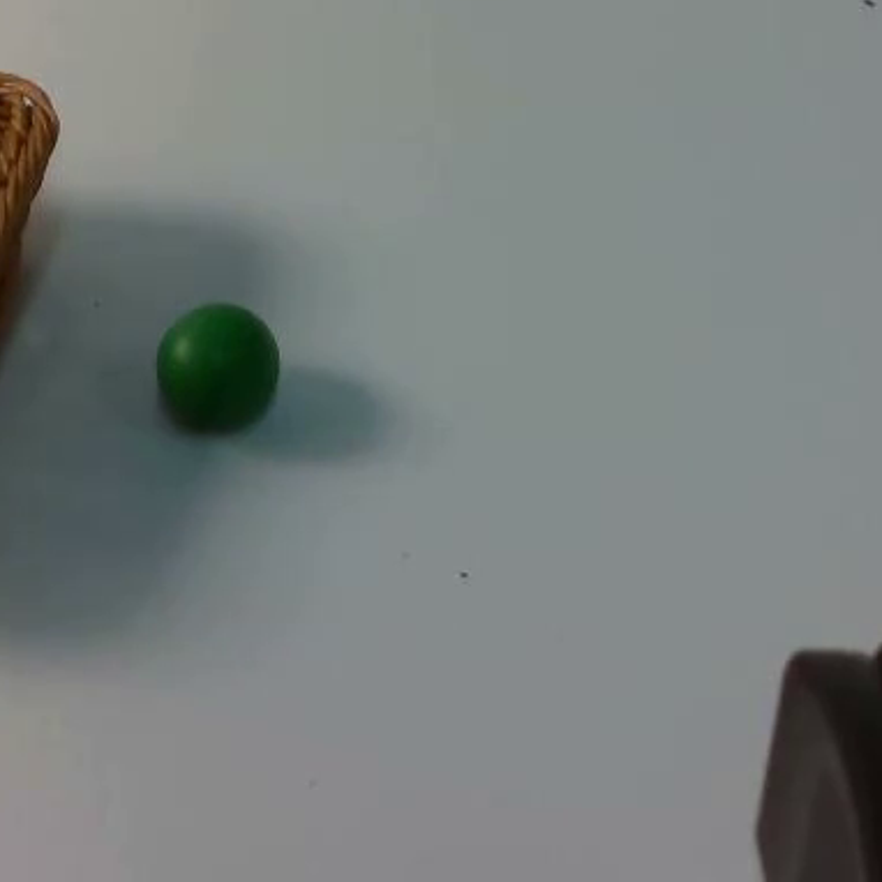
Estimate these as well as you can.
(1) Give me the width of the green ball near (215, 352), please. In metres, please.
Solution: About 0.042 metres across.
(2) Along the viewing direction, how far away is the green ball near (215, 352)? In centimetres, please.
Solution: Roughly 48.7 centimetres.
